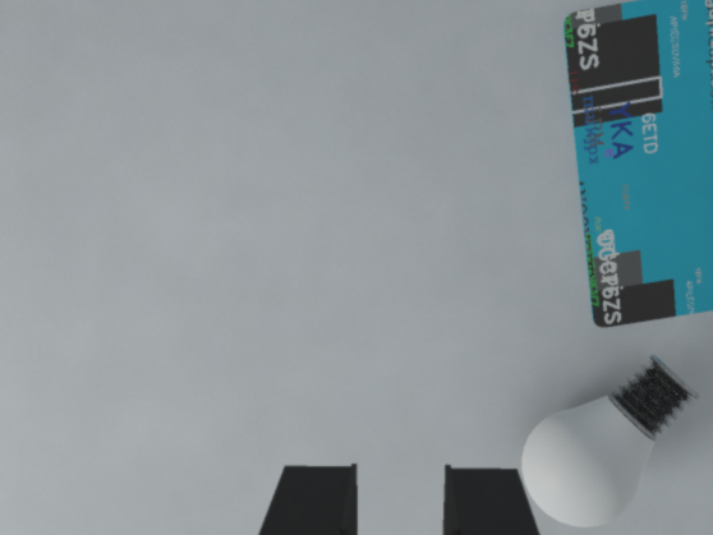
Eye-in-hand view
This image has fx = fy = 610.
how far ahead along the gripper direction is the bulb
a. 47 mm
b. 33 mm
b
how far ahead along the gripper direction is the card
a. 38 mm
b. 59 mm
b
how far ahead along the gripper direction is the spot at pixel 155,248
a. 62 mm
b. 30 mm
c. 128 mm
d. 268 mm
a
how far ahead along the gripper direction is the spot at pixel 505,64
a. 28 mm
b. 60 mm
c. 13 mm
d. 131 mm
b
